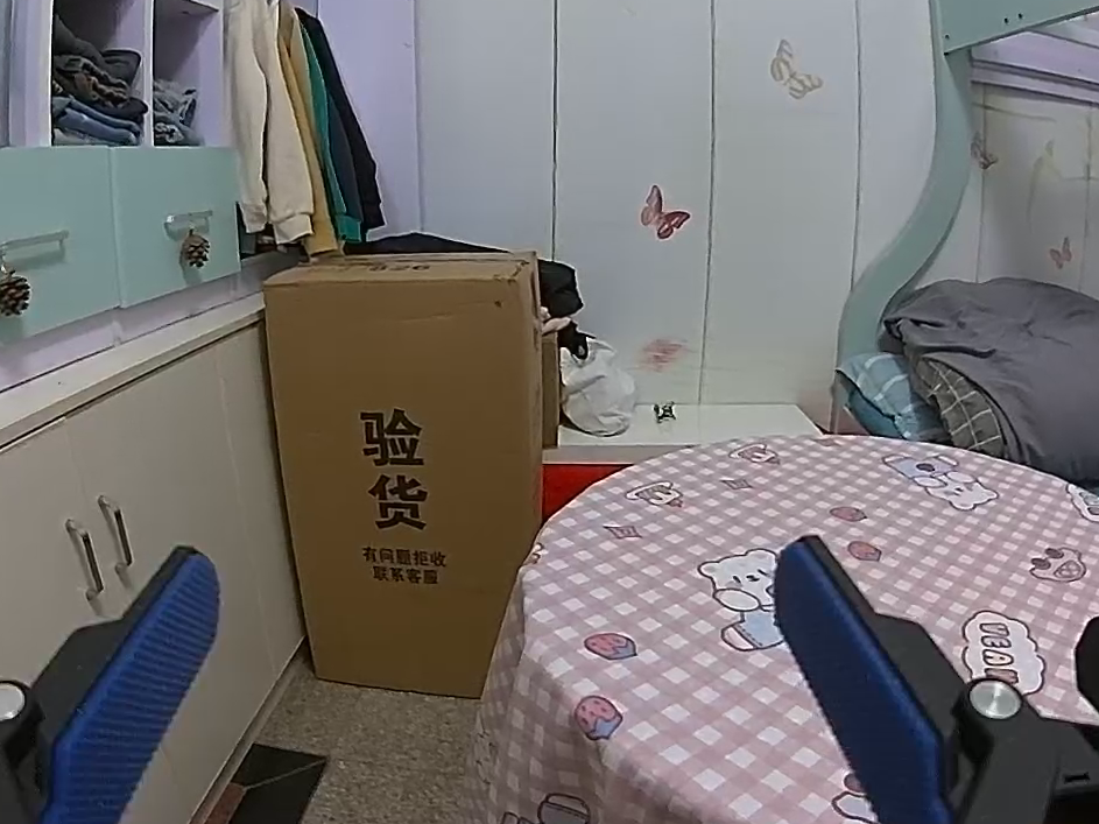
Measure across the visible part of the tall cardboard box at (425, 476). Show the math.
True size ≈ 44.7 cm
Edges: (284, 481), (539, 473)
Size in the image = sqrt((539 - 284)^2 + (481 - 473)^2) = 255 px
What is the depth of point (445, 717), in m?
1.225
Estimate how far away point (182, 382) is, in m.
0.941
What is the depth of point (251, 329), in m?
1.153
